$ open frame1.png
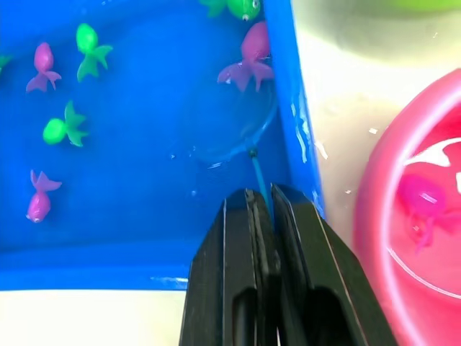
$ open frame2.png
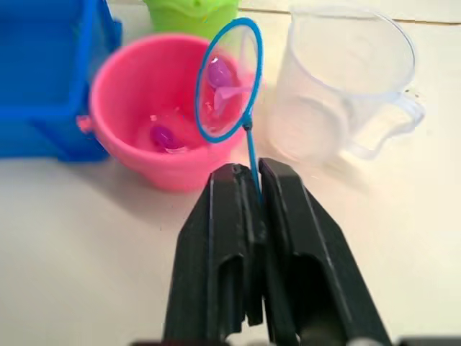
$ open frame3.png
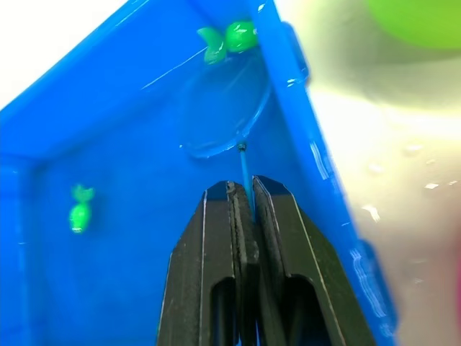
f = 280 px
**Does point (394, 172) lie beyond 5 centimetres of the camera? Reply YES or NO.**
YES

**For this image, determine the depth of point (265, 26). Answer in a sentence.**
The camera is separated from point (265, 26) by 11.5 centimetres.

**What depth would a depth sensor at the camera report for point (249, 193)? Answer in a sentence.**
The depth at point (249, 193) is 8.8 centimetres.

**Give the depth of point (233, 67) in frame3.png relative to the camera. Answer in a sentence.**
The depth at point (233, 67) in frame3.png is 16.4 centimetres.

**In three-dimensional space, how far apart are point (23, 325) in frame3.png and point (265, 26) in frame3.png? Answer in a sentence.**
As the crow flies, point (23, 325) in frame3.png to point (265, 26) in frame3.png is 27.7 centimetres.

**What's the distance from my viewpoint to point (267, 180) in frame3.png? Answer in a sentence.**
Point (267, 180) in frame3.png sits 8.5 centimetres from the camera.

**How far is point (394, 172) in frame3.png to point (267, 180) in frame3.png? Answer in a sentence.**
The segment joining point (394, 172) in frame3.png and point (267, 180) in frame3.png has a length of 8.3 centimetres.

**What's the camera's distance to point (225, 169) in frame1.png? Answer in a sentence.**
The distance between the lens and point (225, 169) in frame1.png is 15.8 centimetres.

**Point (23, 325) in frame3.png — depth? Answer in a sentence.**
Looking through the camera, point (23, 325) in frame3.png is about 22.1 centimetres away.

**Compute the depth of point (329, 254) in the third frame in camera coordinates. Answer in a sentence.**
Looking through the camera, point (329, 254) in the third frame is about 6.1 centimetres away.

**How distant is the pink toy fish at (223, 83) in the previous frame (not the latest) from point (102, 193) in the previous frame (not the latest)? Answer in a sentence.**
Between point (102, 193) in the previous frame (not the latest) and the pink toy fish at (223, 83) in the previous frame (not the latest), the distance is 13.6 centimetres.

